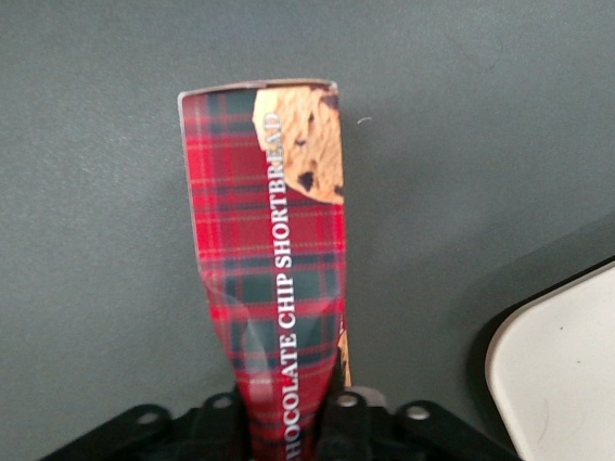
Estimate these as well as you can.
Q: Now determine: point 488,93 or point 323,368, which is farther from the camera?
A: point 488,93
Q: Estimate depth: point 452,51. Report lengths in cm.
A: 19.0 centimeters
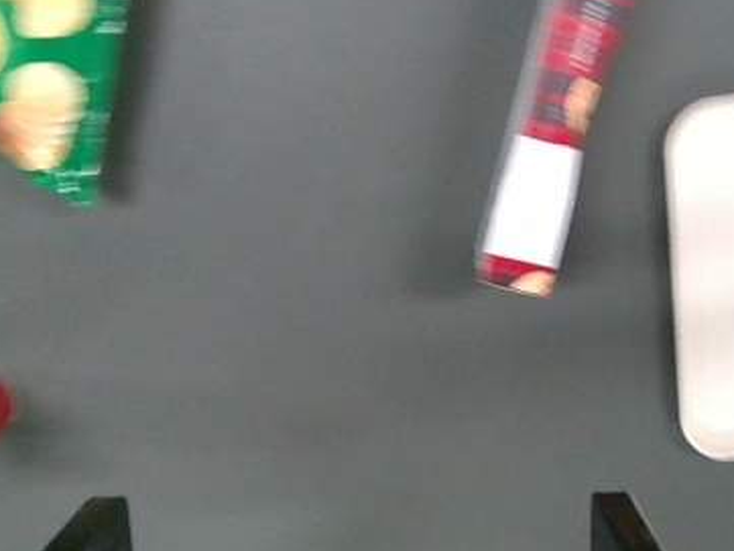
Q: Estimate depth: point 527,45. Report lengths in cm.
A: 51.8 centimeters
